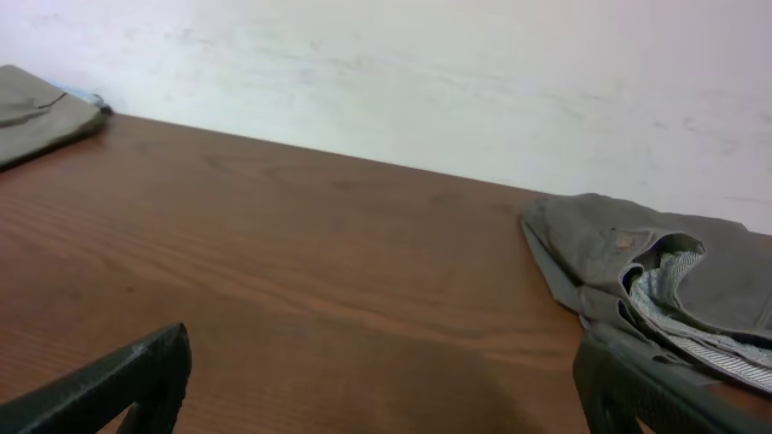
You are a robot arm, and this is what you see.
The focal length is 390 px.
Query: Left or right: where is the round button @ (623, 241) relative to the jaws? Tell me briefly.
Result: That's right.
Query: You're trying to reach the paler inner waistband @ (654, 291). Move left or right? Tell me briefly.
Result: Should be right.
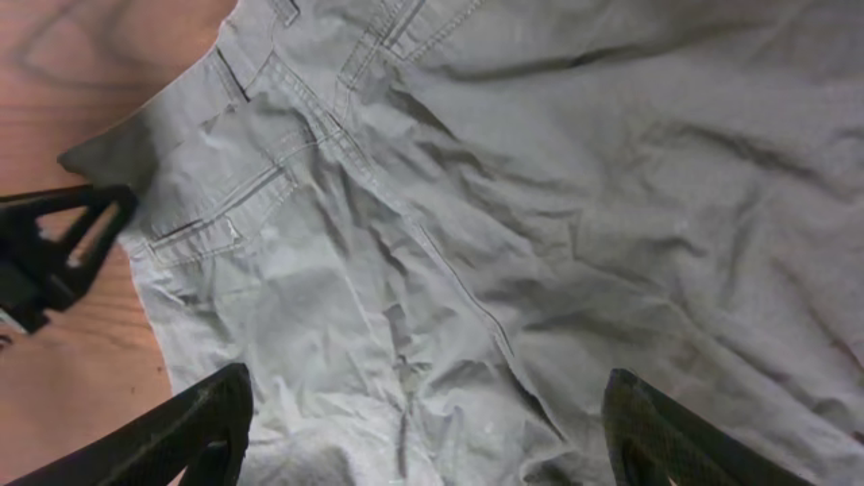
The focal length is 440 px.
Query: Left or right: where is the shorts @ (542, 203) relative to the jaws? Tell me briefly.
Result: That's right.
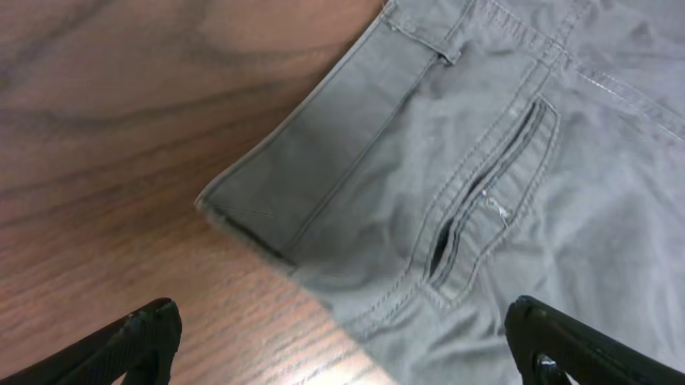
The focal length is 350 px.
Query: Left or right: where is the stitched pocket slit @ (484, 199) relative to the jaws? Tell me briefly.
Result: That's right.
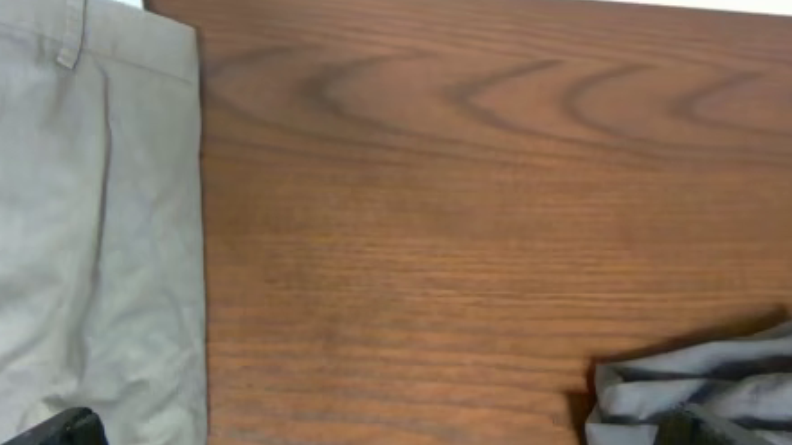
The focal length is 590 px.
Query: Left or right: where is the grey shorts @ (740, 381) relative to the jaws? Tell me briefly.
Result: That's right.
